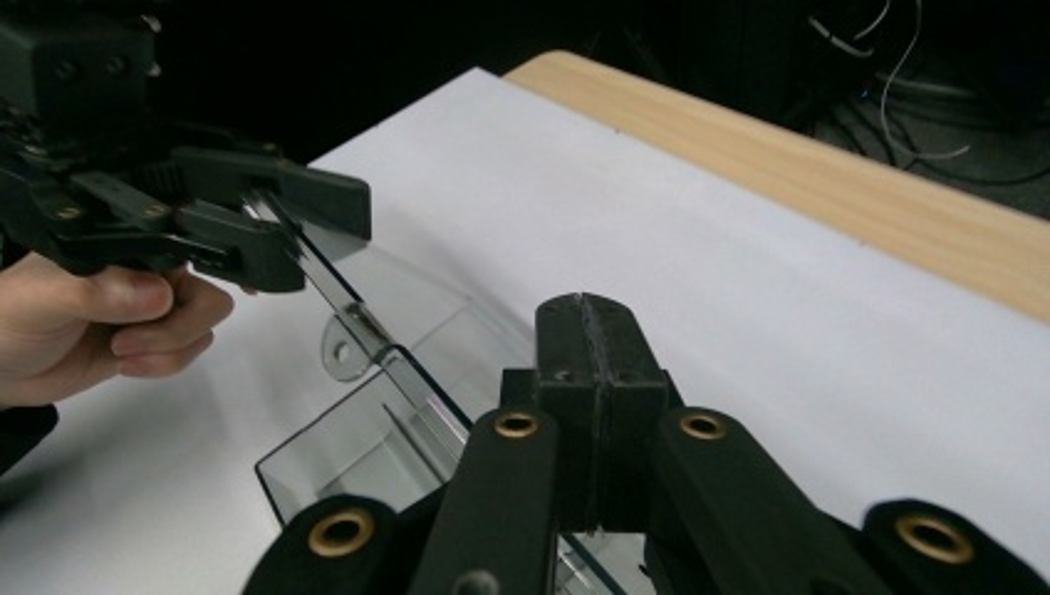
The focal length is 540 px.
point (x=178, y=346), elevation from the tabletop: 3 inches.
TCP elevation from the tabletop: 6 inches.
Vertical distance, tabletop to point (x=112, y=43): 8 inches.
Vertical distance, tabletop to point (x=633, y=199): 0 inches.
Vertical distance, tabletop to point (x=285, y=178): 5 inches.
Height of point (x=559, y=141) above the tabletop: 0 inches.
